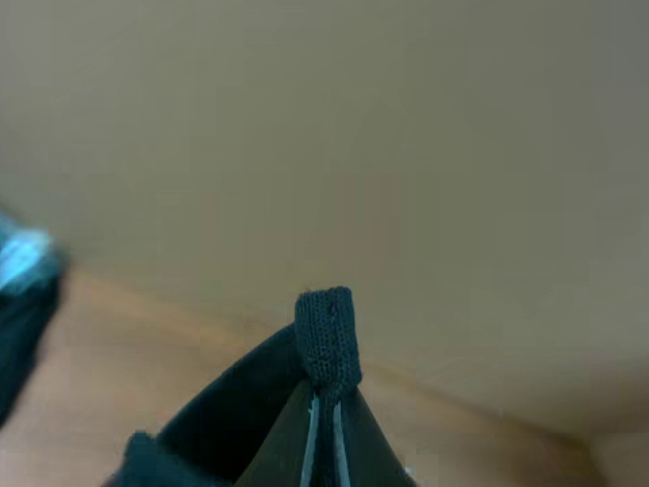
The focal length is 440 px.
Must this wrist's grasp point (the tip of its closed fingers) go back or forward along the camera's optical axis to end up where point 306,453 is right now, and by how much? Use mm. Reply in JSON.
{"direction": "back", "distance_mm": 31}

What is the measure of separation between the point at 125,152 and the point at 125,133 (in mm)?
24

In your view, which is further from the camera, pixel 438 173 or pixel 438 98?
pixel 438 173

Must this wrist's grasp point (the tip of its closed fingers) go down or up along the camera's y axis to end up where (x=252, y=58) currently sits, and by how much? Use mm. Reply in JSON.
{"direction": "up", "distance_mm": 210}

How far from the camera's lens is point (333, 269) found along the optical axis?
0.61 meters

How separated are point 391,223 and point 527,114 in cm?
19.6

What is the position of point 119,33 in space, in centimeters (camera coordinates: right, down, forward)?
(-19.3, -19.9, 41.5)

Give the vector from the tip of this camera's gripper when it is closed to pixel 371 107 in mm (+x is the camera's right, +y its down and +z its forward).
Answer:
(47, -172, 352)

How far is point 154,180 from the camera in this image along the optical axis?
20.63 inches

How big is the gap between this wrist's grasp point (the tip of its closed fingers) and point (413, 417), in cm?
74.6

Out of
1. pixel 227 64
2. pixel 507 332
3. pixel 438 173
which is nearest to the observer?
pixel 227 64

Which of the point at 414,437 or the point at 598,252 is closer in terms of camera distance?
the point at 598,252

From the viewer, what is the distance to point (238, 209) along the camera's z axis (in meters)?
0.55

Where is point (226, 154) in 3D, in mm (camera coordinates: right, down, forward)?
(-110, -100, 497)

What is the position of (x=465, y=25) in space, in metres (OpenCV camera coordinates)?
(0.125, -0.194, 0.386)

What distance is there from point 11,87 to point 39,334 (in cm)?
28.6

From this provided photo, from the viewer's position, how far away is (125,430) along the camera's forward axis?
51.8 cm

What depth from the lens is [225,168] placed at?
1.670 feet

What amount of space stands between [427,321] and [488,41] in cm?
42.2

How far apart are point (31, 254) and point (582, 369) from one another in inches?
34.69

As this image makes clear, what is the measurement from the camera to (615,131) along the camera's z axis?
45.1 cm

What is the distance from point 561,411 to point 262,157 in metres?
0.81

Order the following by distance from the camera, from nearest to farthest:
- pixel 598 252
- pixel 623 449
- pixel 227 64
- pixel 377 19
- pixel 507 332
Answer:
1. pixel 377 19
2. pixel 227 64
3. pixel 598 252
4. pixel 507 332
5. pixel 623 449

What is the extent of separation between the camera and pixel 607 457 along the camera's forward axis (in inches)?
39.17

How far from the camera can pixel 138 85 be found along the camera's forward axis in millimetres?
450

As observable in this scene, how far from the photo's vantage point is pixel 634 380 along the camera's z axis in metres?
0.80

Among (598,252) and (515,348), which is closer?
(598,252)
